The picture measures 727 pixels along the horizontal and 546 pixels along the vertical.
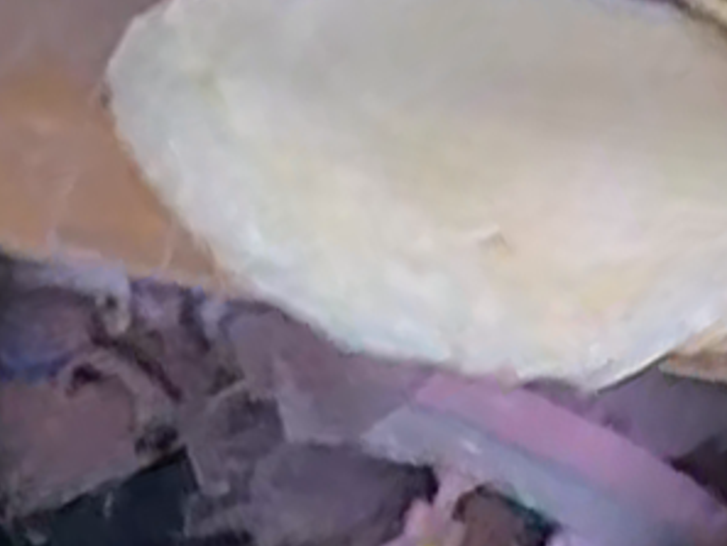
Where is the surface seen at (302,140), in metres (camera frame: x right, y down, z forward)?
(-0.028, -0.061, 0.857)

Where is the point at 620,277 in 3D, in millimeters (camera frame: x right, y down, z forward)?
(117, 2, 843)

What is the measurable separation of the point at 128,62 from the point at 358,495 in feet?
3.209

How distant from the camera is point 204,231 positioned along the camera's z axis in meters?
0.802

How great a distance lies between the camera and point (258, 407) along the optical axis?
163.5cm

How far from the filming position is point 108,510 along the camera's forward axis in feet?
5.297

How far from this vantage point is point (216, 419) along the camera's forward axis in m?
1.643

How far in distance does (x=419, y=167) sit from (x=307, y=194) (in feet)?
0.212

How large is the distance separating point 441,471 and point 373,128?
612 millimetres

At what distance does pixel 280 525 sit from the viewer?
5.774ft

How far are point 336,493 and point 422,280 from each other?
96.7cm

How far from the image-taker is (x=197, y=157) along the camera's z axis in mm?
832

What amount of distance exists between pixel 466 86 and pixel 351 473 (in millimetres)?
874

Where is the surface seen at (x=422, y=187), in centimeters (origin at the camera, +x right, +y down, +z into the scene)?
(2.7, -4.0, 85.8)

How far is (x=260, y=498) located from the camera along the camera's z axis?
1712 millimetres

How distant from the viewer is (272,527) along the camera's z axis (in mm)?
1757

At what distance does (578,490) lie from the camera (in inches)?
58.31

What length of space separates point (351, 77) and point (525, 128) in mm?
90
